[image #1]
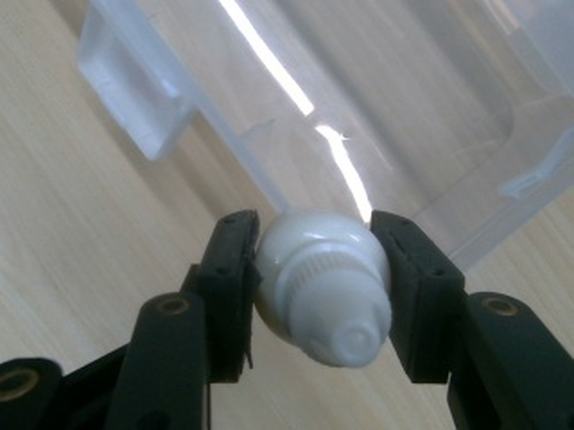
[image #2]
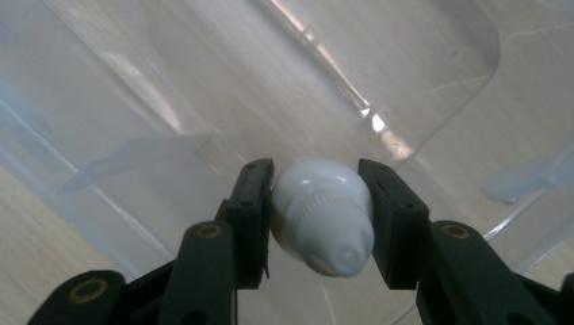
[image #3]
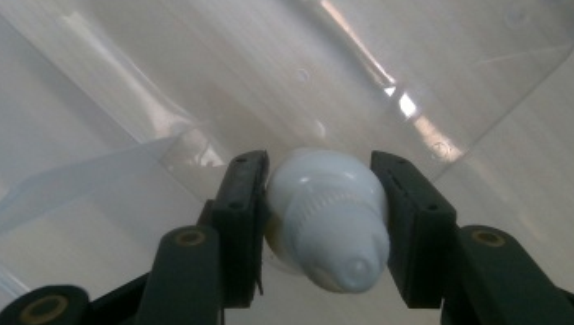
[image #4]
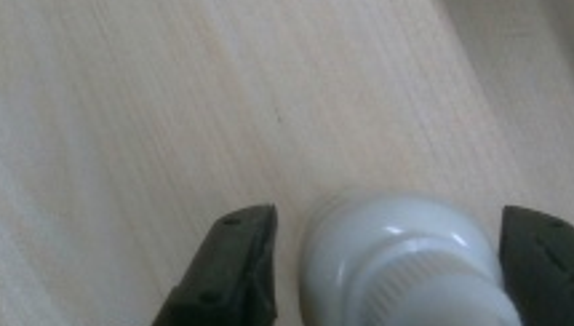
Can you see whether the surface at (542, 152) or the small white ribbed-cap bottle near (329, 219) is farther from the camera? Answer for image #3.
the surface at (542, 152)
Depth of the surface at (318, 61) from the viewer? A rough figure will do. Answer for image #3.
roughly 15 centimeters
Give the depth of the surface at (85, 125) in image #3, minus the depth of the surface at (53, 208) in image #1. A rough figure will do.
-9 centimeters
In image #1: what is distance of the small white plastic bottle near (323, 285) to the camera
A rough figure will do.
roughly 7 centimeters
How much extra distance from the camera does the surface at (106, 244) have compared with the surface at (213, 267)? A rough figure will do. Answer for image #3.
roughly 10 centimeters
